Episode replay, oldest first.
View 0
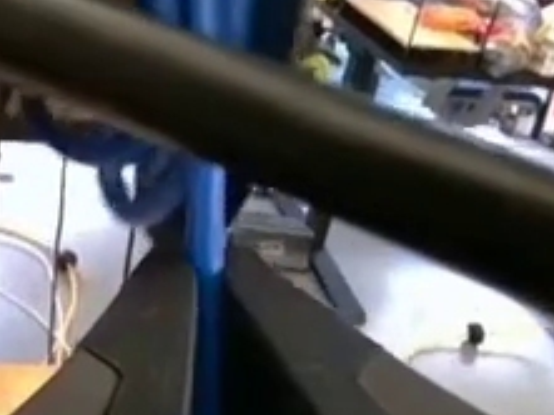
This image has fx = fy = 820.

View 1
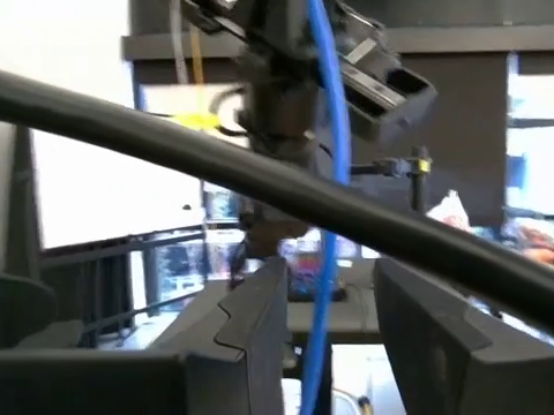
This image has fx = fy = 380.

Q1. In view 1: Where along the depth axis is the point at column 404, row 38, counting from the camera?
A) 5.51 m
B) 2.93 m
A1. B) 2.93 m

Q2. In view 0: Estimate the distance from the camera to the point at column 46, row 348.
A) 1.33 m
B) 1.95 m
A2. B) 1.95 m

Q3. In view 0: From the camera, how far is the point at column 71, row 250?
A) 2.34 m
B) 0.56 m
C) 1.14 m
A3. A) 2.34 m

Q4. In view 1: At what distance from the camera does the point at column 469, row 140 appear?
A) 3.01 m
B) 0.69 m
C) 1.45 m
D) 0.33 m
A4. A) 3.01 m

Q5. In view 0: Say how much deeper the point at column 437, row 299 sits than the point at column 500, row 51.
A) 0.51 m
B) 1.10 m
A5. A) 0.51 m

